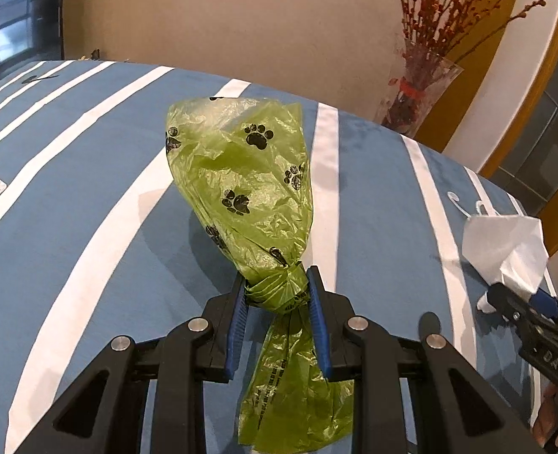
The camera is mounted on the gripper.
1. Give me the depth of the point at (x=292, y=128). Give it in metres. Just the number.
0.151
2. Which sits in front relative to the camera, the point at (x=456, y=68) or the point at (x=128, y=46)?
point at (x=456, y=68)
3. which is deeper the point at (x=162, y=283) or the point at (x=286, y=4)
point at (x=286, y=4)
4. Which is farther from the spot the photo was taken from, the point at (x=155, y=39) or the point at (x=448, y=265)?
point at (x=155, y=39)
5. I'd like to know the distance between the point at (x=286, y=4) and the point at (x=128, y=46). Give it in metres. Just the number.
0.573
